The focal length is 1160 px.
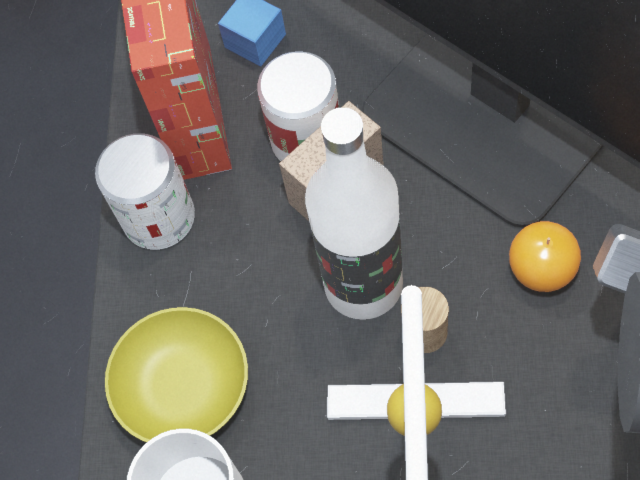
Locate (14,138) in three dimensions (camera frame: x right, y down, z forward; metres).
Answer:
(-0.575, -0.191, 2.175)

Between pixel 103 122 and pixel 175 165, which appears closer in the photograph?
pixel 175 165

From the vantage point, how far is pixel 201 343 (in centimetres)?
109.2

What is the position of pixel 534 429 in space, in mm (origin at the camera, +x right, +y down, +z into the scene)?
(193, 170, 1039)

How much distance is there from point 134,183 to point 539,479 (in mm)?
449

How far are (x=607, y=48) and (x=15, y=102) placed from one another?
1.518 meters

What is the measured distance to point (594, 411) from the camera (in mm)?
1041

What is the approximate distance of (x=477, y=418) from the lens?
104.7 cm

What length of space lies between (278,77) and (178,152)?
4.94 inches

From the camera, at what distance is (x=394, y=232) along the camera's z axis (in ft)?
3.167

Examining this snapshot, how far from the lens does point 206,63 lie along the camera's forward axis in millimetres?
1123

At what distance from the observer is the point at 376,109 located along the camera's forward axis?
1178mm

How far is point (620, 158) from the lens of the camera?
1143 millimetres

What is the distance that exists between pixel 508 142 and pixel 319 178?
1.001ft

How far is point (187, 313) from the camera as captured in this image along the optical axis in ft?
3.556

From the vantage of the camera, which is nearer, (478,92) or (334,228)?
(334,228)
